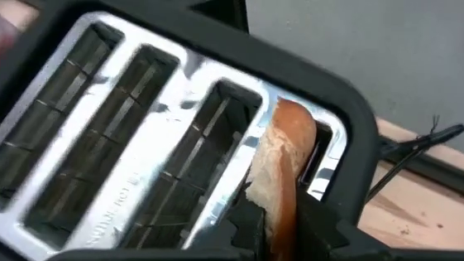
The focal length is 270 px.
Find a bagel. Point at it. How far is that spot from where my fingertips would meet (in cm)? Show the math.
Where the fingertips would meet: at (272, 196), depth ≈ 10.9 cm
Bagel: at (280, 190), depth ≈ 8.2 cm
Forward = object depth - fingertip depth = 8.2 - 10.9 = -2.7 cm
Right of the fingertips ≈ 0.0 cm
Down from the fingertips ≈ -0.6 cm
Straight-line distance = √(forward² + right² + down²) = √((-2.7)² + 0.0² + (-0.6)²) = 2.8 cm
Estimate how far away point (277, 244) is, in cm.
8.2
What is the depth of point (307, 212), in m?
0.08
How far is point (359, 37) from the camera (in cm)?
130.8
